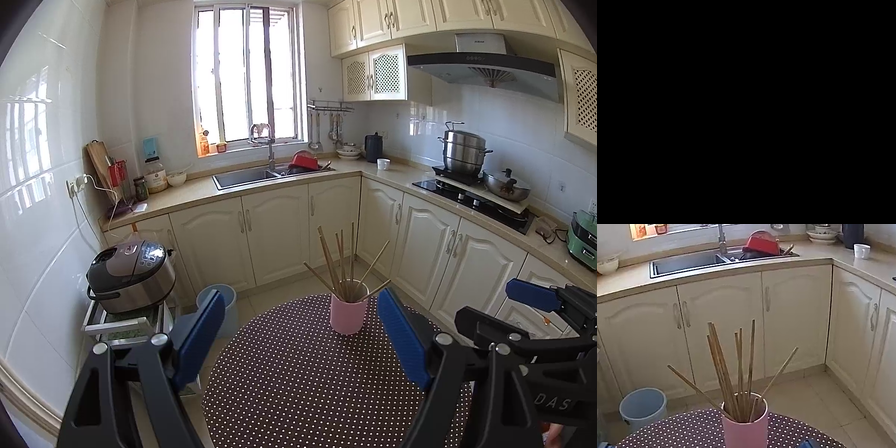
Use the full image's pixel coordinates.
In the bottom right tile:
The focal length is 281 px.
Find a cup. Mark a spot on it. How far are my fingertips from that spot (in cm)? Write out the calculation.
Where the fingertips would meet: at (709, 447), depth ≈ 12.9 cm
Cup: at (745, 429), depth ≈ 44.8 cm
Ahead = object depth − fingertip depth = 44.8 − 12.9 = 31.9 cm
Right of the fingertips ≈ 6.0 cm
Down from the fingertips ≈ 6.0 cm
Total distance = √(ahead² + right² + down²) = √(31.9² + 6.0² + 6.0²) = 33.0 cm
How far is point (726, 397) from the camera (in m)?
0.488
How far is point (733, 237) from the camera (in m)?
1.717
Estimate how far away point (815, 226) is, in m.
1.633
